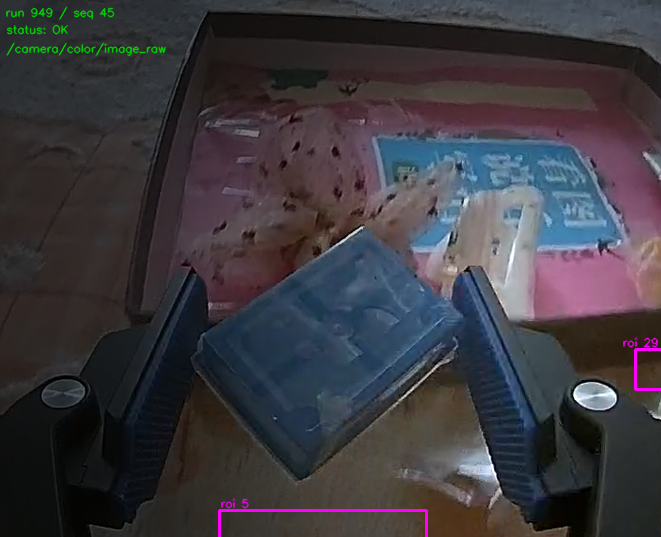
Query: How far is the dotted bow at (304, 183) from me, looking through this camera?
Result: Roughly 23.0 cm.
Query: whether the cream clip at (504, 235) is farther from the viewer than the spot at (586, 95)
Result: No.
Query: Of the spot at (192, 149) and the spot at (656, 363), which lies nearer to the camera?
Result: The spot at (656, 363).
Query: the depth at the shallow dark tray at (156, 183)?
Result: Roughly 21.6 cm.
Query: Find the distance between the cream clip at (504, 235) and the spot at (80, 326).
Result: Roughly 16.4 cm.
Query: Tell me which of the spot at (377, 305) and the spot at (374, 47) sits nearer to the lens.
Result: The spot at (377, 305).
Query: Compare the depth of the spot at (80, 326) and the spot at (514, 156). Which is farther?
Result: The spot at (514, 156).
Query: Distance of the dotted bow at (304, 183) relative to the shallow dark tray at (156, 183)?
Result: Roughly 5.8 cm.
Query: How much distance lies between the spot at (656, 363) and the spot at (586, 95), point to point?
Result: Roughly 21.5 cm.
